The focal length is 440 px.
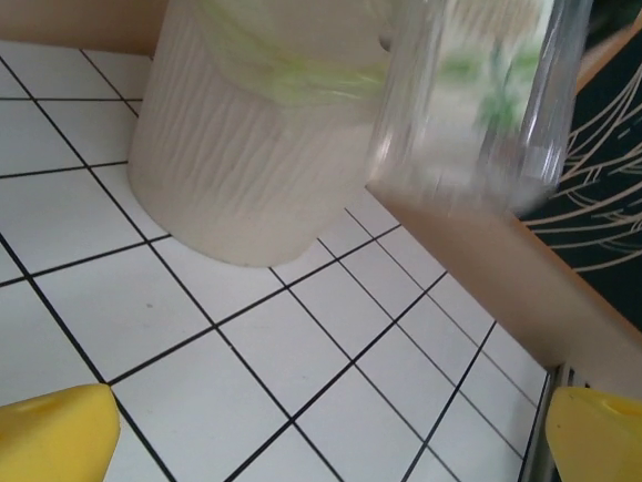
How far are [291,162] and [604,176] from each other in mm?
470

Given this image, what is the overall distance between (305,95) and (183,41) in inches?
3.91

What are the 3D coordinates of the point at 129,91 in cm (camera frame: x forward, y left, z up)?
(53.7, 23.4, 18.2)

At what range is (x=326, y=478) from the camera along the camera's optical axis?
1.080ft

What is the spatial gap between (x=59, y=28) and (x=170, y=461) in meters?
0.505

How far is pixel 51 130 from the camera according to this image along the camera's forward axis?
16.69 inches

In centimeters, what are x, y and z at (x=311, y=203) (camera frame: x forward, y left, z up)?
(39.0, 0.9, 3.3)

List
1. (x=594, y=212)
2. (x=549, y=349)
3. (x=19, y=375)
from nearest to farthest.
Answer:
(x=19, y=375) → (x=594, y=212) → (x=549, y=349)

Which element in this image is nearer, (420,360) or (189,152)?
(189,152)

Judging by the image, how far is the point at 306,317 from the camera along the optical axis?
435 millimetres

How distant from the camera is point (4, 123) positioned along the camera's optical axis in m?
0.399

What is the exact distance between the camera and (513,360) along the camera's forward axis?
0.588m

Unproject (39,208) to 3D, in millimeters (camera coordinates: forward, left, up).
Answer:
(358, 230, 26)

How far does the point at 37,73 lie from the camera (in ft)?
1.536

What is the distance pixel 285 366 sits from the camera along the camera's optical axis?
381mm

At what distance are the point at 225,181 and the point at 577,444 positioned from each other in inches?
12.44

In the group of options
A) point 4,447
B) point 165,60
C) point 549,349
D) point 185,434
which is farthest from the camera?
point 549,349

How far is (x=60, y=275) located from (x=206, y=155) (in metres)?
0.142

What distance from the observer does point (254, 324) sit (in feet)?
1.297

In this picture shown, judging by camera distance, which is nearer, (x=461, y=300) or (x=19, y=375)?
(x=19, y=375)

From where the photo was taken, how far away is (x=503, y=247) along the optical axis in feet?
2.210

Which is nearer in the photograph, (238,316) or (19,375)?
(19,375)

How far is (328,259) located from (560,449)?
0.435 meters
